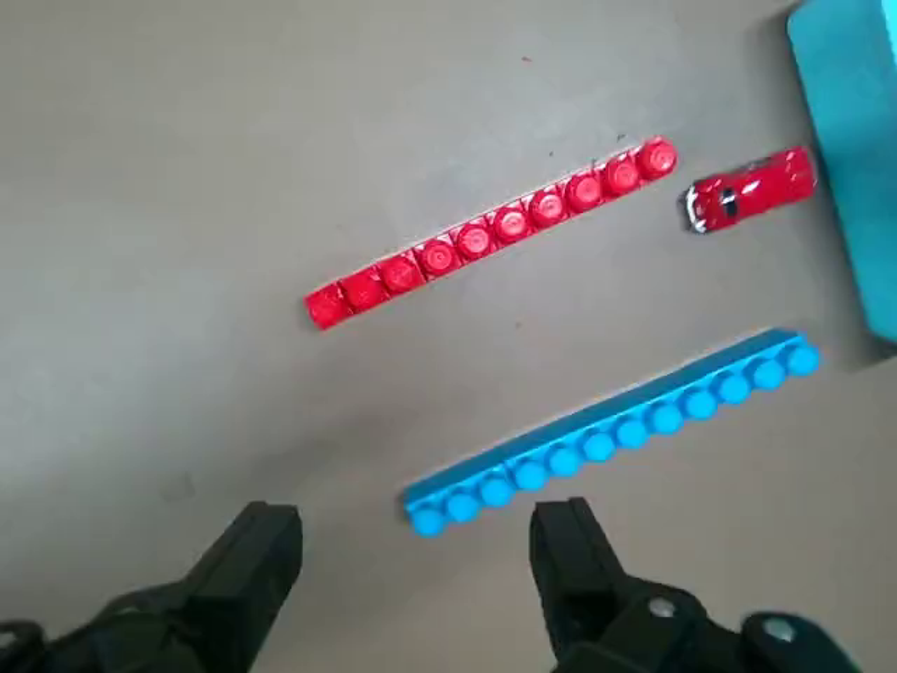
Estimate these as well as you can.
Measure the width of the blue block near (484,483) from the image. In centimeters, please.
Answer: About 4.6 cm.
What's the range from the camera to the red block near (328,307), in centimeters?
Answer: Close to 42.4 cm.
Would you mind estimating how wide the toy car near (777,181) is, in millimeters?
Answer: About 40 mm.
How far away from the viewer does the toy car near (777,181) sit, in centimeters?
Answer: Looks like 44.1 cm.
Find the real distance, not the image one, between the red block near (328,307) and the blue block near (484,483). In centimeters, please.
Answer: It comes to 19.5 cm.
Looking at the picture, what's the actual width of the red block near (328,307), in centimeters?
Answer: Around 3.0 cm across.
